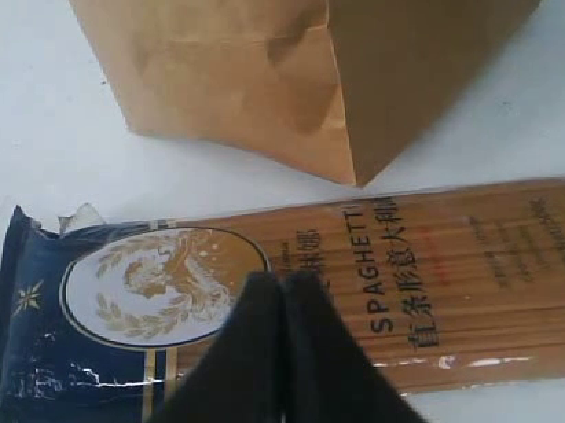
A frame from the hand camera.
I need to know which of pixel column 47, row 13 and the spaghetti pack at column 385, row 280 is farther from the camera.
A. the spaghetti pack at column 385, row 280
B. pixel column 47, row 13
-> B
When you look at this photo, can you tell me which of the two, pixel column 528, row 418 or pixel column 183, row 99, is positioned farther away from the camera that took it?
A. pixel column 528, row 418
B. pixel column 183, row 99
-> B
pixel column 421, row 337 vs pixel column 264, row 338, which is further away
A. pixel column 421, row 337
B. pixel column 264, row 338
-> A
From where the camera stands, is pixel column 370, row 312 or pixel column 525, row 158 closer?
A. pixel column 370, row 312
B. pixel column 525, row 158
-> A
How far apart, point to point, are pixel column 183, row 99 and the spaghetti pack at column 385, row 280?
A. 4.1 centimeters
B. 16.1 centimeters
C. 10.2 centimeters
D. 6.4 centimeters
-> C
